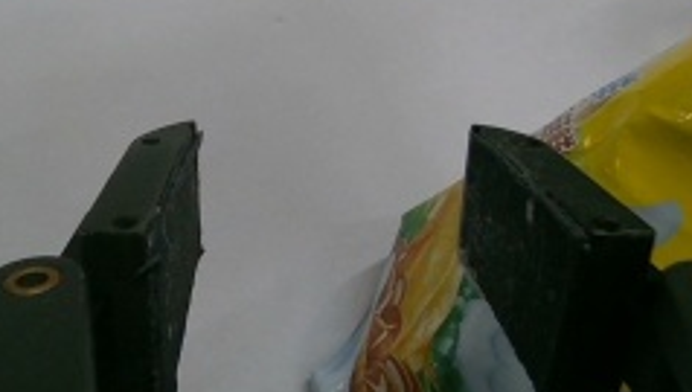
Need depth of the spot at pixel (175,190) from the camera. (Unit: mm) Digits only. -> 89
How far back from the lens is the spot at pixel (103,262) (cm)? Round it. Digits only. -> 7
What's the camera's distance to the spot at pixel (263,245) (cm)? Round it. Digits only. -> 18
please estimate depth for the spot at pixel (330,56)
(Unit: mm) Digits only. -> 231
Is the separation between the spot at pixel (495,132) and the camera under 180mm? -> yes
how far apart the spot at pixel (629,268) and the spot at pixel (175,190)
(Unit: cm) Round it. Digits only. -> 6
